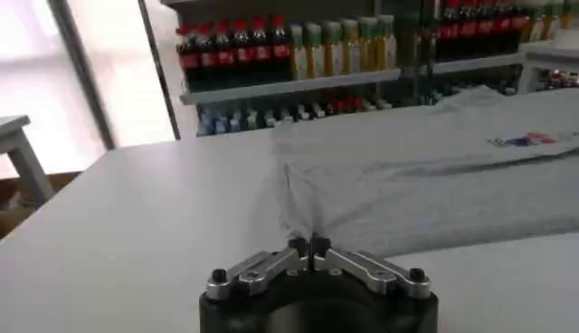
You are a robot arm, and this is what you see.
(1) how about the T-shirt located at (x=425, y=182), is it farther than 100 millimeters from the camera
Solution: Yep
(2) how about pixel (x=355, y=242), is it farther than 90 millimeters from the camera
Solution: Yep
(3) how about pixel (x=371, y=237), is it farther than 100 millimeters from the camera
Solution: Yep
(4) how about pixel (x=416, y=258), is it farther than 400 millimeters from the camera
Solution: Nope
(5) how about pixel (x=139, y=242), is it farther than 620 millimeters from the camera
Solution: Nope
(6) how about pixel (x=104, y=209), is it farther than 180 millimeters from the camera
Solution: Yep
